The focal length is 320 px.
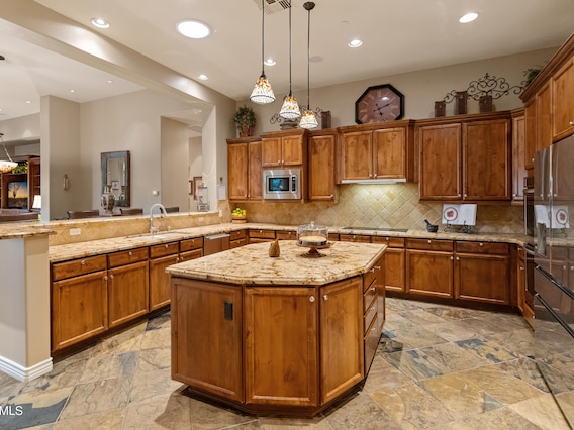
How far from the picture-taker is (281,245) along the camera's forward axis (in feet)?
10.2

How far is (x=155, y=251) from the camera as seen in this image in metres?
3.53

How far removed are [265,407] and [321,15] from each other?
3440 mm

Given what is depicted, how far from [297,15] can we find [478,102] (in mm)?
2722

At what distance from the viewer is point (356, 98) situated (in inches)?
197

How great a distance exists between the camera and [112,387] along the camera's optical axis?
7.57 ft

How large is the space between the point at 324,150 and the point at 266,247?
2.48 metres

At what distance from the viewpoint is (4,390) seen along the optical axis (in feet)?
7.40

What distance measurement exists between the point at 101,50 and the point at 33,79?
3.00 m

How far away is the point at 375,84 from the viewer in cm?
488

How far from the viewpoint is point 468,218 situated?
428 centimetres

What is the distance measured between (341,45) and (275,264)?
2.96 meters

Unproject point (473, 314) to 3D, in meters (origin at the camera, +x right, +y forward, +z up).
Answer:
(2.23, 3.89, -1.19)

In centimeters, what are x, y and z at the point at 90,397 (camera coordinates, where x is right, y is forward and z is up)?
(-138, 218, -128)

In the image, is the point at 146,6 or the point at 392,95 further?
the point at 392,95

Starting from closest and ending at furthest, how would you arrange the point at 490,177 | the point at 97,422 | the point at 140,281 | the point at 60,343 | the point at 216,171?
the point at 97,422 → the point at 60,343 → the point at 140,281 → the point at 490,177 → the point at 216,171

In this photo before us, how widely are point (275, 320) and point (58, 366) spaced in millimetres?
2039

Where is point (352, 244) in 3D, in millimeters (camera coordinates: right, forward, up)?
(639, 3162, -295)

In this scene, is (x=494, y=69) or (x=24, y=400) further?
(x=494, y=69)

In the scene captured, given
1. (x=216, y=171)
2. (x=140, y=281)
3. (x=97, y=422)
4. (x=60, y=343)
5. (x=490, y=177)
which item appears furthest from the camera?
(x=216, y=171)

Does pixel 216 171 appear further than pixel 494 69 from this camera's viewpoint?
Yes

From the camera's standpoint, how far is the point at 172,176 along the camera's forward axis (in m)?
6.45

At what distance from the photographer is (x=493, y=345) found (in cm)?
306
